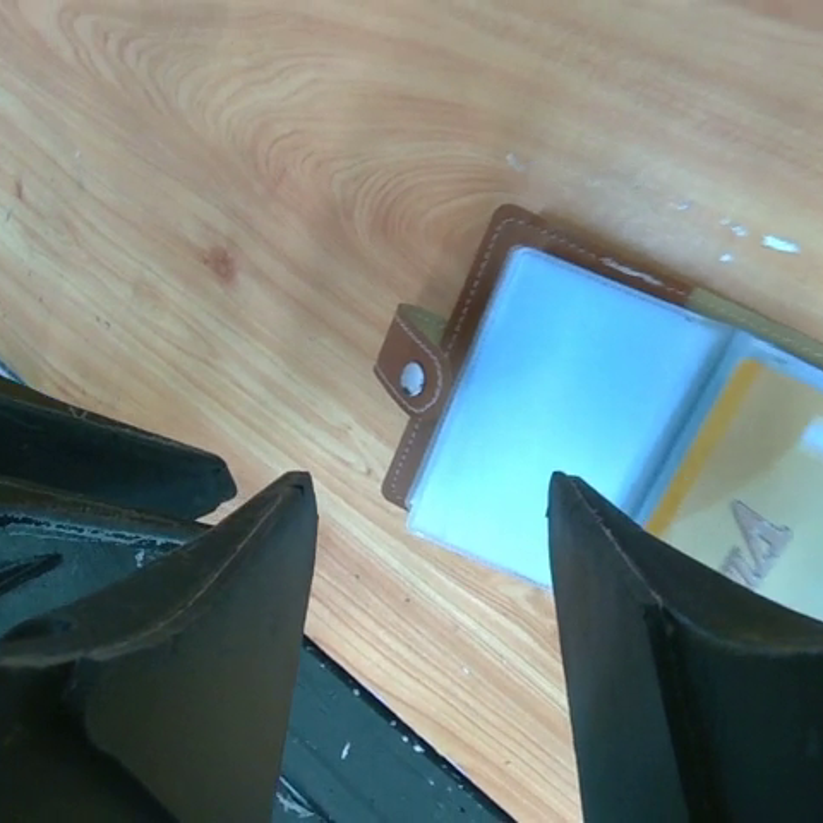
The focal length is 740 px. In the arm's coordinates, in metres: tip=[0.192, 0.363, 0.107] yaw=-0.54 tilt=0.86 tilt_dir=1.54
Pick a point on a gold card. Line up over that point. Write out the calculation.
Gold card: pixel (803, 492)
Spot straight below the gripper: (526, 440)
Gap right in the picture: about 0.070 m
Gap up in the picture: about -0.009 m
Picture right, in the arm's axes = (cos(yaw), sin(yaw)) = (cos(-0.54), sin(-0.54)) = (0.858, -0.514)
Picture up, in the arm's axes = (-sin(yaw), cos(yaw)) = (0.514, 0.858)
Move = gap right * picture right + gap up * picture up = 0.070 * (0.858, -0.514) + (-0.009) * (0.514, 0.858) = (0.055, -0.044) m
New position = tip + move = (0.192, 0.363) + (0.055, -0.044) = (0.247, 0.319) m
Distance to move = sqrt(0.055^2 + (-0.044)^2) = 0.070 m
Lined up already (within 0.02 m)? 0.070 >= 0.02, so no
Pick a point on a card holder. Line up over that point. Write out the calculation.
Card holder: pixel (429, 343)
Spot straight below the gripper: (526, 440)
Gap right in the picture: about -0.027 m
Gap up in the picture: about 0.027 m
Picture right, in the arm's axes = (cos(yaw), sin(yaw)) = (cos(-0.54), sin(-0.54)) = (0.858, -0.514)
Picture up, in the arm's axes = (-sin(yaw), cos(yaw)) = (0.514, 0.858)
Move = gap right * picture right + gap up * picture up = -0.027 * (0.858, -0.514) + 0.027 * (0.514, 0.858) = (-0.009, 0.037) m
New position = tip + move = (0.192, 0.363) + (-0.009, 0.037) = (0.183, 0.400) m
Distance to move = sqrt((-0.009)^2 + 0.037^2) = 0.038 m
Lined up already (within 0.02 m)? 0.038 >= 0.02, so no
